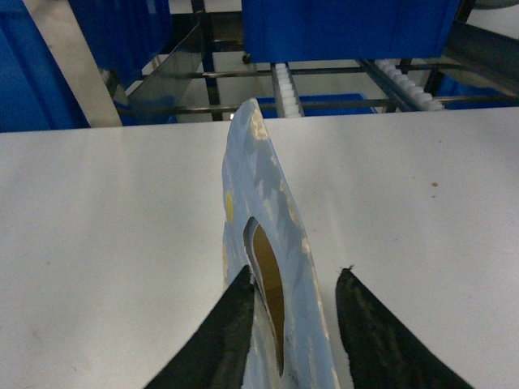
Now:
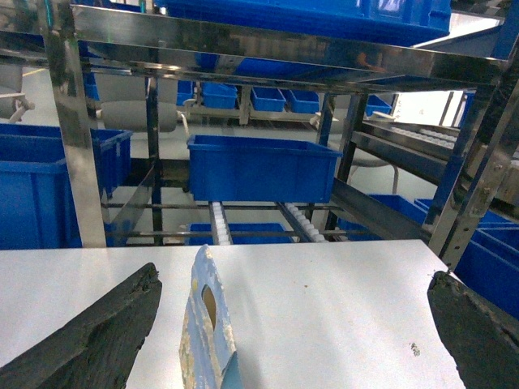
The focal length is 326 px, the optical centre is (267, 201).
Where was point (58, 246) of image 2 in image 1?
[72, 127]
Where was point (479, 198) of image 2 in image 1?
out of view
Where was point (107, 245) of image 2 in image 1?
[123, 123]
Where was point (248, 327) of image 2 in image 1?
[339, 254]
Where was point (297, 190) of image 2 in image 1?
[395, 41]
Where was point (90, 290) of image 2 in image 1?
[97, 190]
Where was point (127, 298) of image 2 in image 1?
on the gripper
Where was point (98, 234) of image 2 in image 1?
[105, 107]
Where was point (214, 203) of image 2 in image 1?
[278, 65]
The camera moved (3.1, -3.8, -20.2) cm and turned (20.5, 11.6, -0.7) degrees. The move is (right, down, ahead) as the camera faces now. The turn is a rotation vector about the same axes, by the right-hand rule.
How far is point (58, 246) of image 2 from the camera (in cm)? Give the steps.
In image 1: (72, 127)
Lens distortion: small
Corrected for the turn = (72, 127) rotated by (-20.5, -11.6, 0.7) degrees = (-26, 240)
Parallax in x = -26 - 58 = -84 px
Pixels from centre = -26 - 267 = -293 px
Depth = (focal length * move right - pixels from centre * move ahead) / parallax = (326 * 3.1 - (-293) * (-20.2)) / (-84) = (1010.6 - 5918.6) / (-84) = -4908 / (-84) = 58.4 cm
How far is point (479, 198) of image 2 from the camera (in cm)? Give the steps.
In image 1: out of view, so can't triangulate
Depth by eye ~ 67.9 cm
